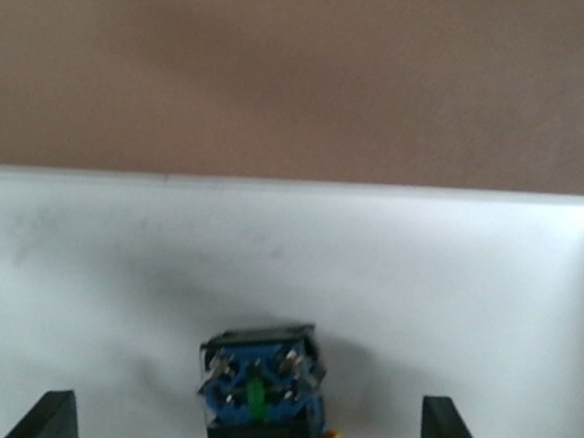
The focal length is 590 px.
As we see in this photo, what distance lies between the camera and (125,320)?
263 mm

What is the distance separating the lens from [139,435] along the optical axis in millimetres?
264

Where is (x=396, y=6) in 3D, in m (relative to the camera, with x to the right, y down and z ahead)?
(0.060, -0.123, 0.335)

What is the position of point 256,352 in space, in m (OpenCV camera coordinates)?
(-0.013, 0.048, 0.215)

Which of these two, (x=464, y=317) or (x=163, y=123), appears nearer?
(x=464, y=317)

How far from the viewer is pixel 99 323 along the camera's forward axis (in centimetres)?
26.5

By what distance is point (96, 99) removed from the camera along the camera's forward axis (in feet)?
1.208

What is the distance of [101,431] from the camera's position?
0.266 metres

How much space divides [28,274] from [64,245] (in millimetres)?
22

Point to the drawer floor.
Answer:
(31, 329)

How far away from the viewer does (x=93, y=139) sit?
369mm

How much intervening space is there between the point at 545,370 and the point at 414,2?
211 millimetres

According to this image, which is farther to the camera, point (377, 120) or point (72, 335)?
point (377, 120)

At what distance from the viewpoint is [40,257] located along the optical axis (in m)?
0.263

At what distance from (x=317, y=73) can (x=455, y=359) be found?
7.21 inches

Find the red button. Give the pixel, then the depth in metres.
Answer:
(257, 402), 0.209 metres

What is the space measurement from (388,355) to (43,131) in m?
0.263

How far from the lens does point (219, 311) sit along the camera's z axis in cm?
25.5

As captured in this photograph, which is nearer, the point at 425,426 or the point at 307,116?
the point at 425,426
